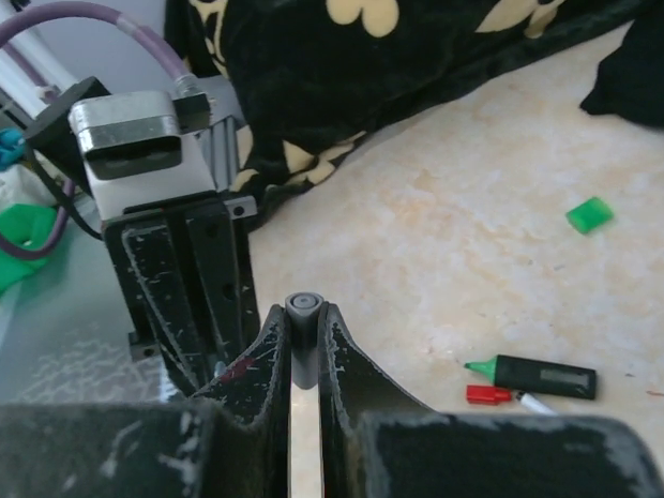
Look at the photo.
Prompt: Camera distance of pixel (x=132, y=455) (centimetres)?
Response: Looks like 3.2 centimetres.

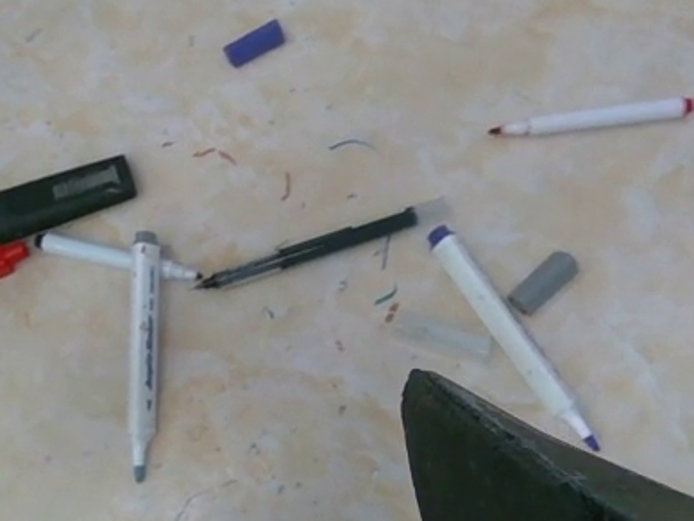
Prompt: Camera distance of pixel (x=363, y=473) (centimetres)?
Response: Looks like 33.1 centimetres.

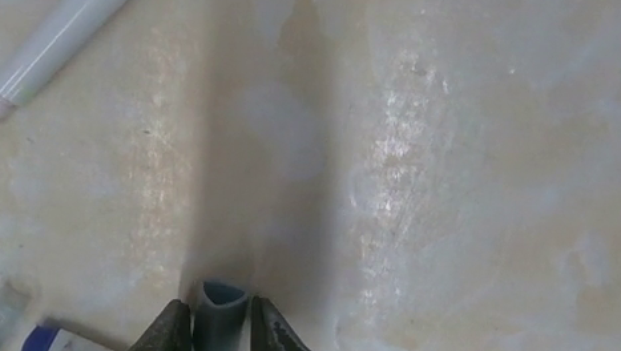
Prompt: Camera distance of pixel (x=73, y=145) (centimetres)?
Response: Looks like 13.1 centimetres.

